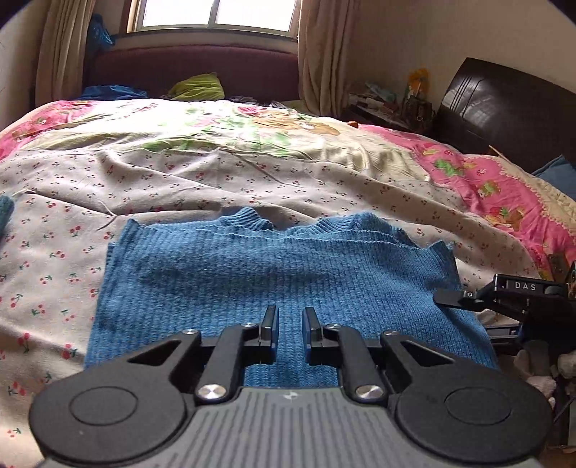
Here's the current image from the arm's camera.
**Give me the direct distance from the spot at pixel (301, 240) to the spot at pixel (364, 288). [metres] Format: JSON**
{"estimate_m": 0.072}

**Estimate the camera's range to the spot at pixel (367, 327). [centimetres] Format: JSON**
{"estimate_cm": 18.7}

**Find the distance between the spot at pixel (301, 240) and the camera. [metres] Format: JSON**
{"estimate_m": 0.247}

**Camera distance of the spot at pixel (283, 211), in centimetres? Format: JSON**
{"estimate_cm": 31.7}

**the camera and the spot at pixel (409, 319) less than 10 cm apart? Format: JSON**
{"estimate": false}

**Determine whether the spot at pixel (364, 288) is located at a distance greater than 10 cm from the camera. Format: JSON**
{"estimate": true}

